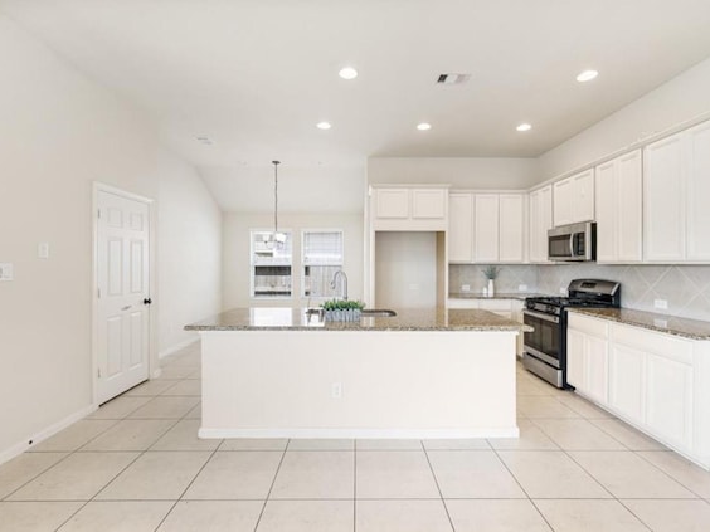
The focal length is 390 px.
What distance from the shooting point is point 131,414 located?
3.49 m

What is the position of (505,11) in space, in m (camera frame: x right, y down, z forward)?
(0.97, -1.63, 2.46)

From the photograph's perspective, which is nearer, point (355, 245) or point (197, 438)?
point (197, 438)

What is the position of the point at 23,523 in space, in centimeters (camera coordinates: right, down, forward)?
(-174, 136, 204)

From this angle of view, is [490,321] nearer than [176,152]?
Yes

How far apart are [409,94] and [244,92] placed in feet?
5.12

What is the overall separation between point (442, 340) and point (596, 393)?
5.63ft

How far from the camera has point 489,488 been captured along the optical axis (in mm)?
2330

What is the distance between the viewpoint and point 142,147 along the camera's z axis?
4314 mm

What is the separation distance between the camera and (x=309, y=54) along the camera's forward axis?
9.80ft

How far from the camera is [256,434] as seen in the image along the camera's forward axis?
3.01m

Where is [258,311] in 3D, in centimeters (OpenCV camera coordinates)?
(-91, 43, 366)

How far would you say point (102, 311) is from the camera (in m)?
3.66

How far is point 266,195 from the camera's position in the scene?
7.44 meters

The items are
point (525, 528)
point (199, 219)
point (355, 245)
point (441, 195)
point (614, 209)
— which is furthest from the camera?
point (355, 245)

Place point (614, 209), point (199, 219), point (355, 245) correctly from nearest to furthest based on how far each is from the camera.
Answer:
point (614, 209) → point (199, 219) → point (355, 245)

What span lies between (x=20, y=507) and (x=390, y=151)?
16.4 ft

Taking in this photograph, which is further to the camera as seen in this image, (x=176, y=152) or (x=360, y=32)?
(x=176, y=152)

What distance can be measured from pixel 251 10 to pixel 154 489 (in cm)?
304

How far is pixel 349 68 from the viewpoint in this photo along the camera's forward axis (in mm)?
3186

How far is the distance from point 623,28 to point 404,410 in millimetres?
3123

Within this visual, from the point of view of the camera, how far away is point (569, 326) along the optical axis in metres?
3.92

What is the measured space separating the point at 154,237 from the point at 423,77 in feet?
11.2
